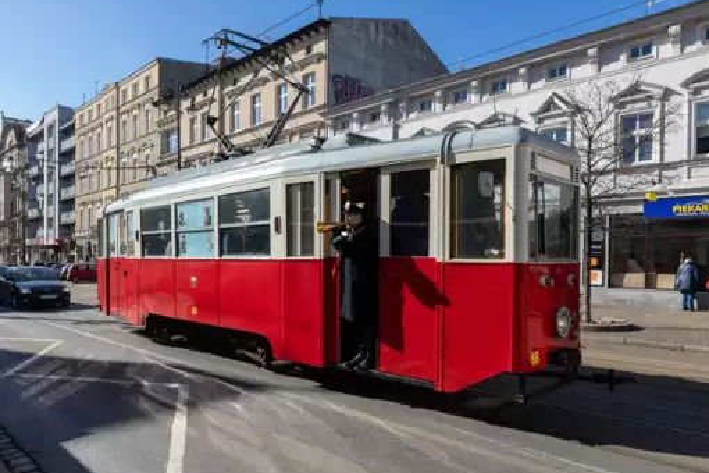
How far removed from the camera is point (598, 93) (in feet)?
59.2

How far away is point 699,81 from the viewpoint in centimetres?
1745

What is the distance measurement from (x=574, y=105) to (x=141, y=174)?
133 ft

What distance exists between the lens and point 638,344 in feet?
38.6

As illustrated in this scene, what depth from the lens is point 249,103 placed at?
35.0m

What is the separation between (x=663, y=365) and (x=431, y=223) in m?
6.14

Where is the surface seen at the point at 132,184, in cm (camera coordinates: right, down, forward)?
(-1948, -457, 4985)

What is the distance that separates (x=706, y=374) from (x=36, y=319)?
1559cm

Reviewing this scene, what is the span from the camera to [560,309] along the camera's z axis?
18.4 feet

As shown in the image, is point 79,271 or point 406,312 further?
point 79,271

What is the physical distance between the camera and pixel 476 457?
4841mm

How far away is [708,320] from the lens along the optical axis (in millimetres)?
14717

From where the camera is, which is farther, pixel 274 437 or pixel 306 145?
pixel 306 145

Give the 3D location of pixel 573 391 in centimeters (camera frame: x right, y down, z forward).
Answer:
(275, 195, 725)

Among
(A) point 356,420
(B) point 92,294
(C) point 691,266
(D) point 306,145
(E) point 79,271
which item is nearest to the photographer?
(A) point 356,420

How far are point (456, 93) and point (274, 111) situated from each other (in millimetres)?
12696

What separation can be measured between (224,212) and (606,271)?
15.5 m

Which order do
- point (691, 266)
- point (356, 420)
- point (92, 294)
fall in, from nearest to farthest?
point (356, 420)
point (691, 266)
point (92, 294)

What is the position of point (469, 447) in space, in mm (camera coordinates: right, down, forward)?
(1019, 1877, 5087)

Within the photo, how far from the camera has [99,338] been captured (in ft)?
38.0

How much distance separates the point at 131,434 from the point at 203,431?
2.23 ft

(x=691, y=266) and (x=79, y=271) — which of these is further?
(x=79, y=271)

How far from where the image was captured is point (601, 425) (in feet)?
19.2
